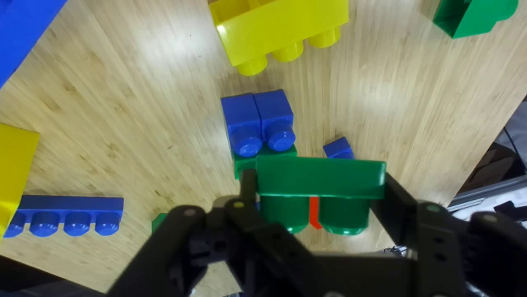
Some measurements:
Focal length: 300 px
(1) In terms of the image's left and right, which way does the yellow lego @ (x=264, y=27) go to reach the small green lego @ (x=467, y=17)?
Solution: Right
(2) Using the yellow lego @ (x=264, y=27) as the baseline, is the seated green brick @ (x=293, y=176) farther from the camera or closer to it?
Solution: Closer
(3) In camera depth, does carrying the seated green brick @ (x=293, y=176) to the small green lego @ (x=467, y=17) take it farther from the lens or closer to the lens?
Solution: Farther
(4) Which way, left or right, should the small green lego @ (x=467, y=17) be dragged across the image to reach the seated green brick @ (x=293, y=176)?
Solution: Left
